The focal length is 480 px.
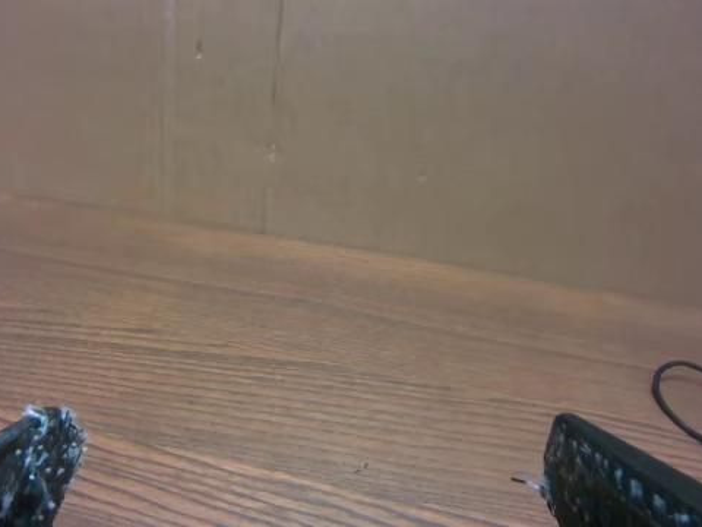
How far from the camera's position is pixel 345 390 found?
1.258 feet

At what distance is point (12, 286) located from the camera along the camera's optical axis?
0.448 m

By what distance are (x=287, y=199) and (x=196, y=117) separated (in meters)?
0.156

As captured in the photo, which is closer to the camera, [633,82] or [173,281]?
[173,281]

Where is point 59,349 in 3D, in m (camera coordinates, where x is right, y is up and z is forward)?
(-0.241, -0.071, 0.374)

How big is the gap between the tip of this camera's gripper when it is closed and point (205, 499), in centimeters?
22.5

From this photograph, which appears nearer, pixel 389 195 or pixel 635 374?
pixel 635 374

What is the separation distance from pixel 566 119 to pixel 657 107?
92mm

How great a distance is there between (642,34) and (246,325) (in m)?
0.507

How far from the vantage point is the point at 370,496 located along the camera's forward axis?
297mm

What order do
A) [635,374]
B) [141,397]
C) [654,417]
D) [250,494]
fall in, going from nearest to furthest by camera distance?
[250,494], [141,397], [654,417], [635,374]

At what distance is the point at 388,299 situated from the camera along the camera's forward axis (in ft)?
1.728

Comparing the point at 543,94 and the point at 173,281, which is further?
the point at 543,94

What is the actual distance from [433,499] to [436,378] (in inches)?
4.86

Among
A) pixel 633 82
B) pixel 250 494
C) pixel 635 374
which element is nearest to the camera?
pixel 250 494

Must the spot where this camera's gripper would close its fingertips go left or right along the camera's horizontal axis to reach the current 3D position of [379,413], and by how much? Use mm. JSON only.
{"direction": "right", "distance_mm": 28}

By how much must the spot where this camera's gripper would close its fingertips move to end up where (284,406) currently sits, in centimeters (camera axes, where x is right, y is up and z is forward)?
(-4.4, -7.3, 26.1)

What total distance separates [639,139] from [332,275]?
38.0 centimetres

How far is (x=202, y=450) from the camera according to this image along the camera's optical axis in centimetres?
30.8

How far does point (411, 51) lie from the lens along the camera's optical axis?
1.780 feet

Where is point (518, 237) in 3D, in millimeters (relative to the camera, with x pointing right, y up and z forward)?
(210, 32, 613)

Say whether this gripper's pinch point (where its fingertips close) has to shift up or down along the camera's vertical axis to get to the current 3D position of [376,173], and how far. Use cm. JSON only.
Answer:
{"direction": "up", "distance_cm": 14.7}

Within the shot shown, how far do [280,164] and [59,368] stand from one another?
1.167ft

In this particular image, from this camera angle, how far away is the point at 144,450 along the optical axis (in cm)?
30.1

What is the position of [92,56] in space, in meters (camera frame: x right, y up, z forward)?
(-0.329, 0.264, 0.578)

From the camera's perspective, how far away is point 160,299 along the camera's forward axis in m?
0.464

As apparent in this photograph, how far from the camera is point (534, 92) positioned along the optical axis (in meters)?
0.547
